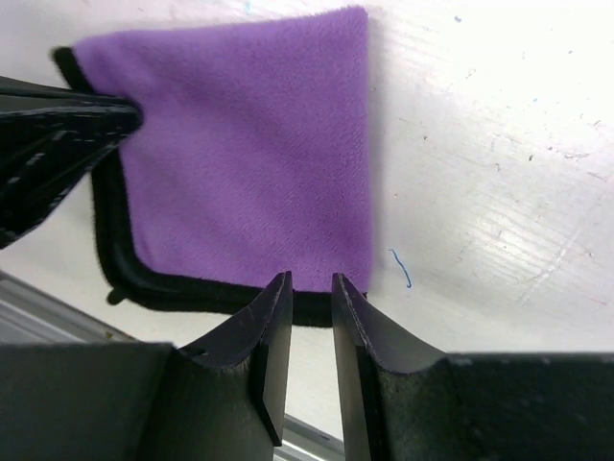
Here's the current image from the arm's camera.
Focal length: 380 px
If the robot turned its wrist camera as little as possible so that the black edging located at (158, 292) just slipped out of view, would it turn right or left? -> right
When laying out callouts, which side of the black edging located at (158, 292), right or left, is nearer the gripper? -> right
